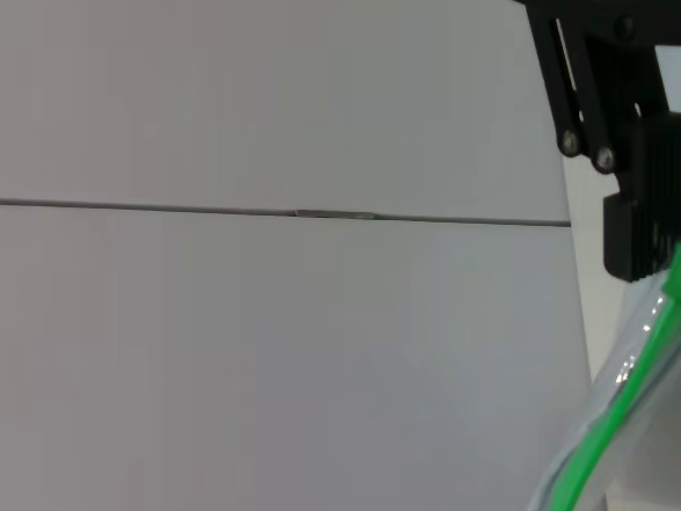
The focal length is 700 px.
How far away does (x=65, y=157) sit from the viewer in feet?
1.333

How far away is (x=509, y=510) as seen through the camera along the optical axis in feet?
1.179

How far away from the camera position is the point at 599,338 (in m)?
0.372

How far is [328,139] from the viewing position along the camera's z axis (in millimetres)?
417

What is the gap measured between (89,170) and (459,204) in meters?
0.214

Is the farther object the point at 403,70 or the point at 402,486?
the point at 403,70

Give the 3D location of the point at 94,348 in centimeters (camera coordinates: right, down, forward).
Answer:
(-13.2, 5.0, 37.7)

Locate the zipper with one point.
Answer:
[613,409]

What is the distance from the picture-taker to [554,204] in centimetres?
41.4

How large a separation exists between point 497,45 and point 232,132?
0.172m

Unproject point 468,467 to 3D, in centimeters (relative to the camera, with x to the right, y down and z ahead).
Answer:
(6.5, 10.9, 36.6)

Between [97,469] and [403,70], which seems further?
[403,70]

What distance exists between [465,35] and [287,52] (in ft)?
0.361

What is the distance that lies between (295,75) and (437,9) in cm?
9.9

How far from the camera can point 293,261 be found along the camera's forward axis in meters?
0.396

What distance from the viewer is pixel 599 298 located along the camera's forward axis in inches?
14.75

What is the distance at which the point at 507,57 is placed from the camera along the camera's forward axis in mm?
439
